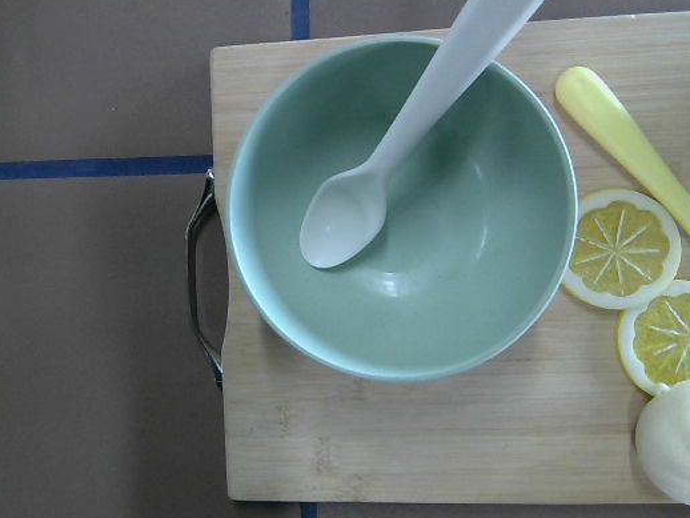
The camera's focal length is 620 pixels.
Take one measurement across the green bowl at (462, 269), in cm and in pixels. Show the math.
Physical size ≈ 13.5 cm
Edge pixels: (240, 147), (562, 274)
Apparent size = sqrt((562 - 240)^2 + (274 - 147)^2) = 346 px
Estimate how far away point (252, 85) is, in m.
0.321
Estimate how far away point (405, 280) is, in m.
0.290
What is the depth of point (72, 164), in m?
0.350
